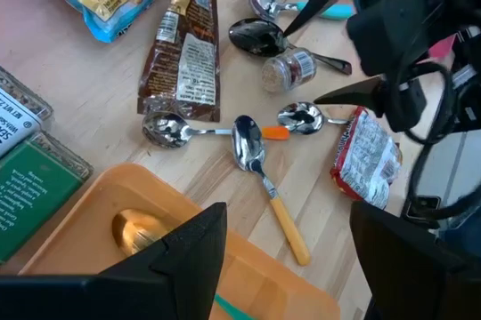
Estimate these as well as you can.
<question>What is the distance that the fingertips are from the green box at pixel (21, 192)?</question>
<answer>16.8 centimeters</answer>
<question>What is the distance that the fingertips are from the brown packet at pixel (183, 66)?</question>
<answer>21.3 centimeters</answer>
<question>What is the distance that the fingertips are from the jar at pixel (287, 68)?</question>
<answer>23.4 centimeters</answer>
